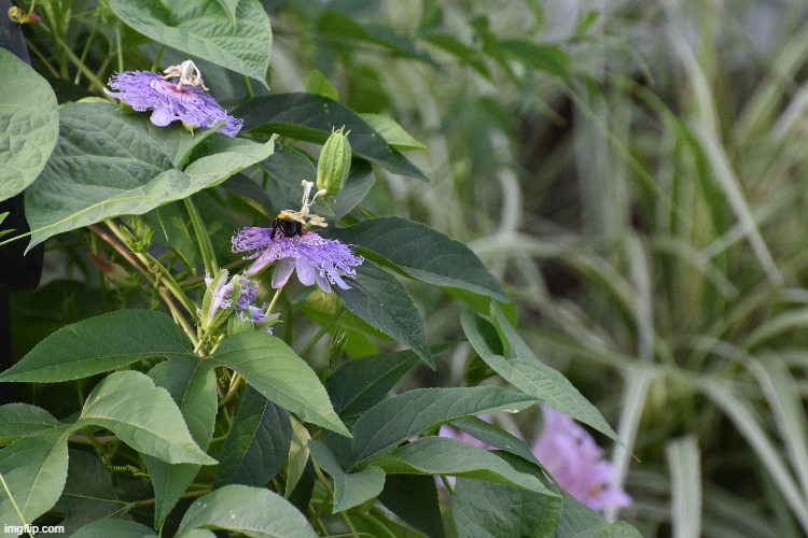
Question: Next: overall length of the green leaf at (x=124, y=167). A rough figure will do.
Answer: Roughly 11 cm

